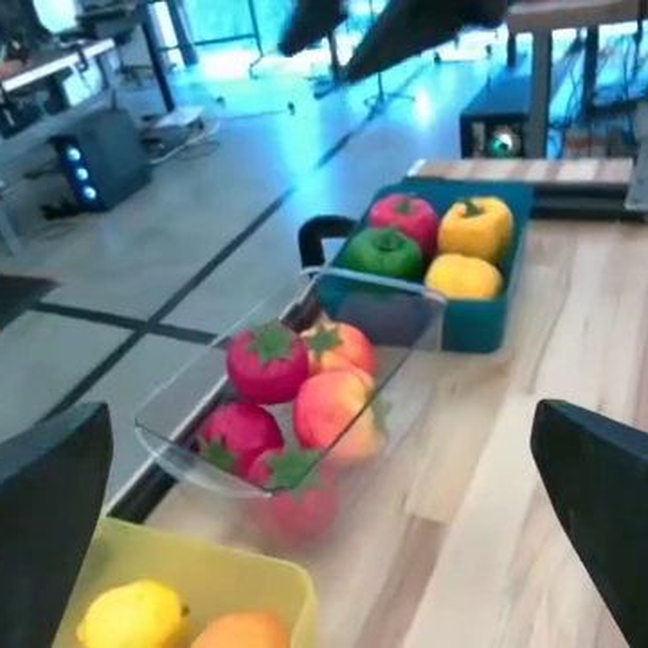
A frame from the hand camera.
If you cut out the lemon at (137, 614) and the green pepper at (380, 252) and pasted them in a row reversing their left-to-right order, which would be leftmost, the lemon or the green pepper at (380, 252)?
Answer:
the green pepper
Looking at this photo, which side of the lemon holds the red tomato at (269, 366), right or left?
Answer:
right
Which edge of the image, right or left, should be trimmed inward to remove the green pepper at (380, 252) while keeping the red tomato at (269, 366)?
Answer:
right
Which of the lemon or the green pepper at (380, 252) could a straight wire from the camera reach using the shorter length?
Answer:
the lemon
